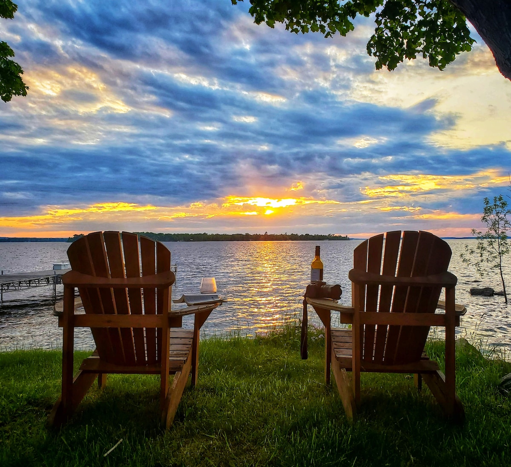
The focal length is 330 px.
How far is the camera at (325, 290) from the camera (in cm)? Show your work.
Edges: (306, 288), (342, 292)
Real span: about 36.2 cm
Apparent span = sqrt((342 - 306)^2 + (292 - 288)^2) = 36 px
Distance = focal length * real span / apparent span = 330 * 36.2 / 36 = 331.8 cm
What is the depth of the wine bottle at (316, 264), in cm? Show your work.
Edges: (317, 245), (316, 282)
Real span: about 39.0 cm
Apparent span = sqrt((317 - 316)^2 + (282 - 245)^2) = 37 px
Distance = focal length * real span / apparent span = 330 * 39.0 / 37 = 347.8 cm
